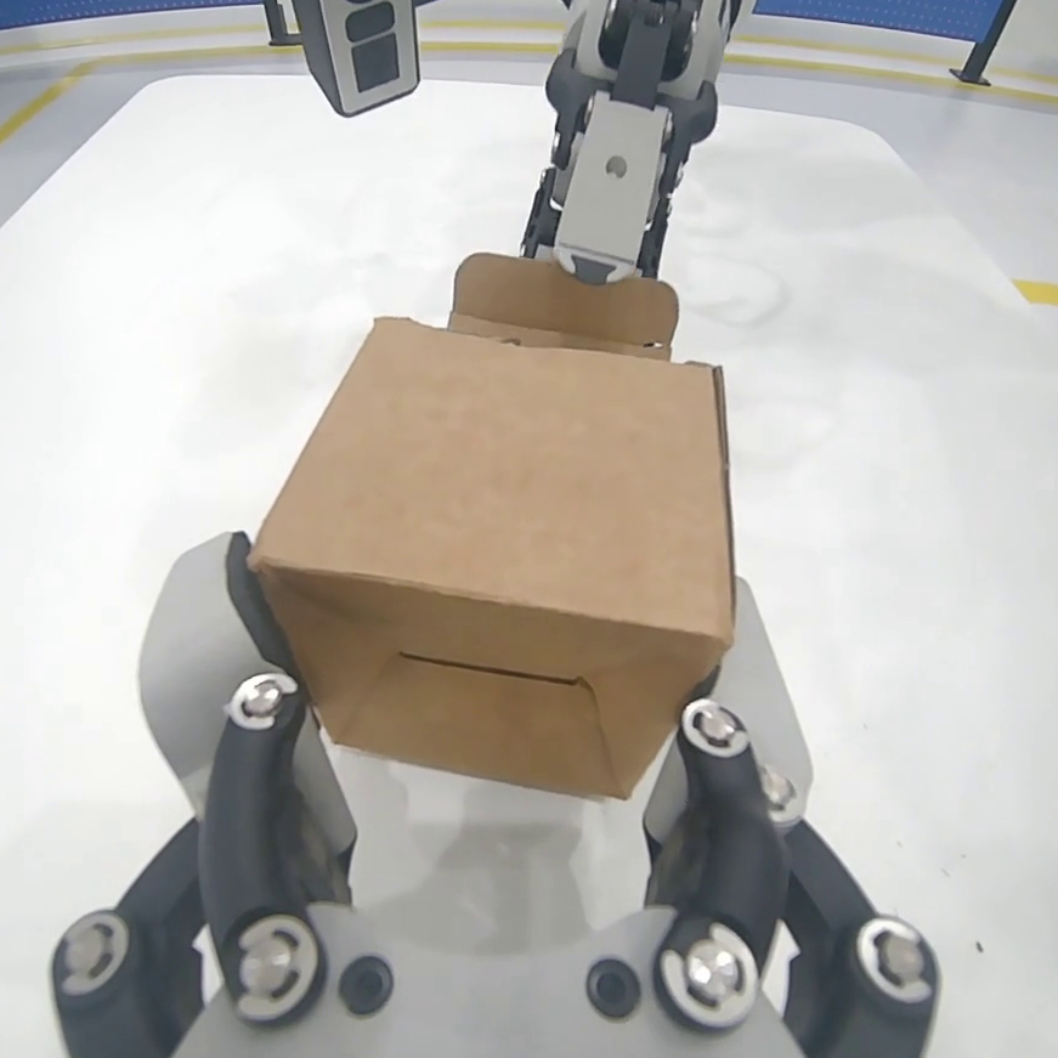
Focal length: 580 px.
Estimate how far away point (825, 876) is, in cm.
8.1
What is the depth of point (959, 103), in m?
2.095
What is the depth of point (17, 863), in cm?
14.0
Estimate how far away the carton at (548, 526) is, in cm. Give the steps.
Physical size ≈ 7.9 cm
Edge pixels: (288, 479), (734, 561)
Size in the image = √((734 - 288)² + (561 - 479)²) = 453 px
Distance = focal length × physical size / size in the image = 580 × 7.9 / 453 = 10.1 cm
